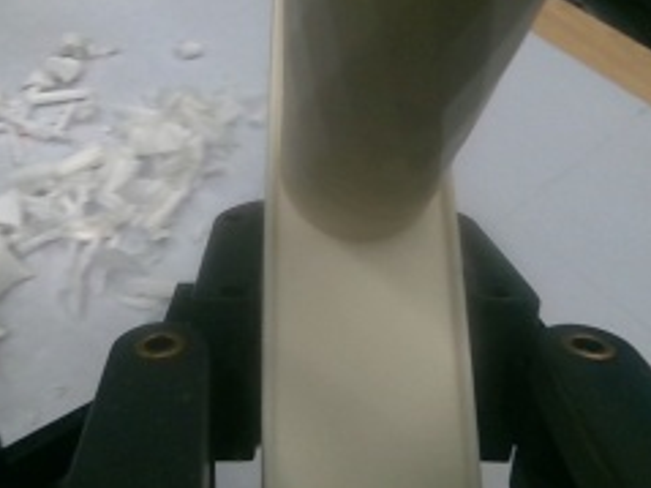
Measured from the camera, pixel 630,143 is thirty-five centimetres away.
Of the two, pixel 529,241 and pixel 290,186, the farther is pixel 529,241.
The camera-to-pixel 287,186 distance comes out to nine centimetres.
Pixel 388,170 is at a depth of eight centimetres.
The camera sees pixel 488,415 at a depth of eight centimetres.
